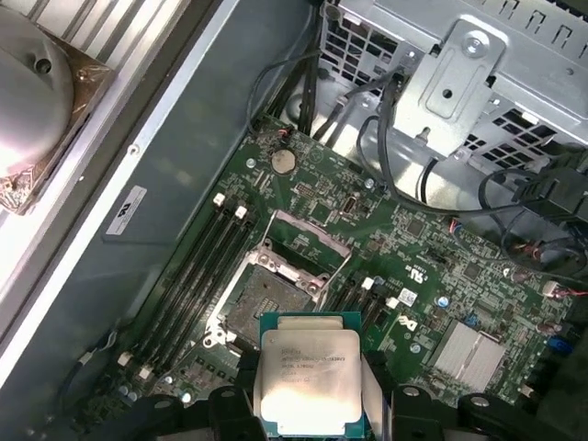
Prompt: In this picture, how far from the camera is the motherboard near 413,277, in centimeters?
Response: 30

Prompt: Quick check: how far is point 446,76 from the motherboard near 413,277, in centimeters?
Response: 15

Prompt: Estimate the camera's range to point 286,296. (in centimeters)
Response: 30

